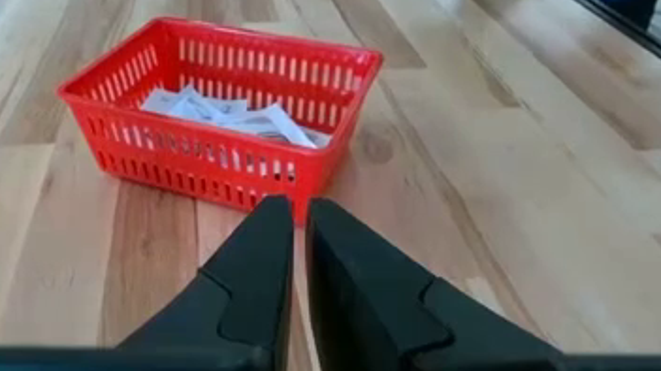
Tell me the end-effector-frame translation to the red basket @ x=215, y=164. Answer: 1.1 inches to the left, then 2.7 inches down, then 7.2 inches forward.
